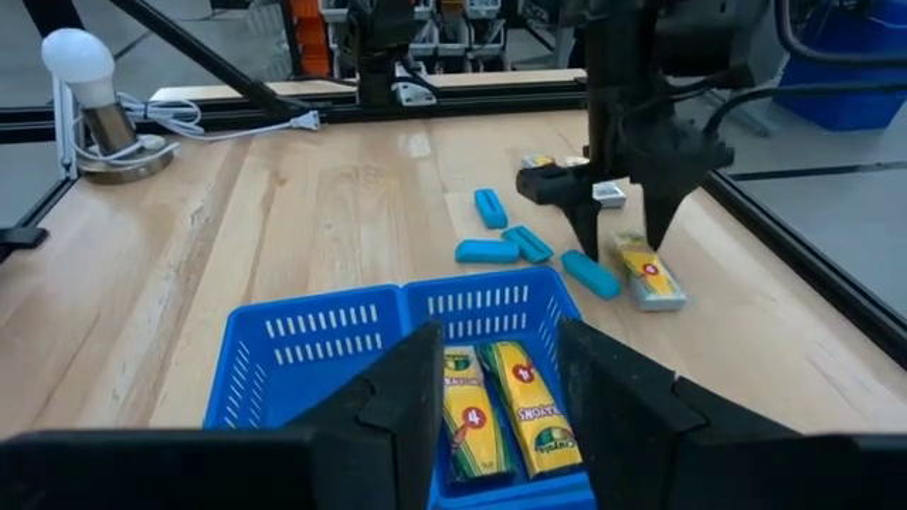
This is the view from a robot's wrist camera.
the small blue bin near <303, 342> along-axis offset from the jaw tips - 7.4 in
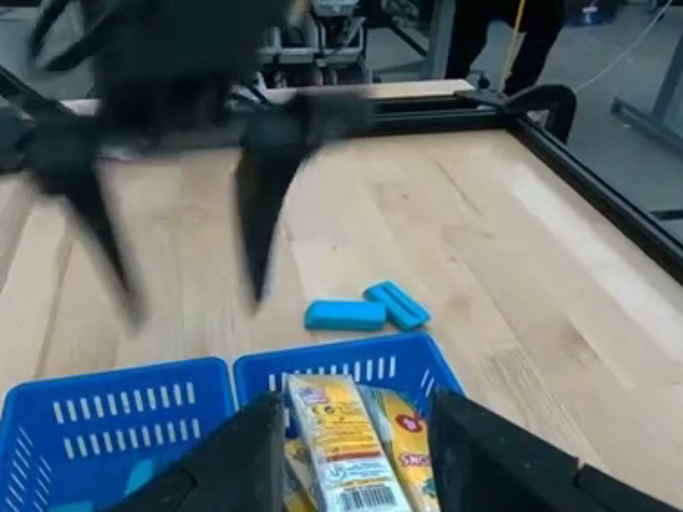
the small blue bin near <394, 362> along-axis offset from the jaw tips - 8.3 in
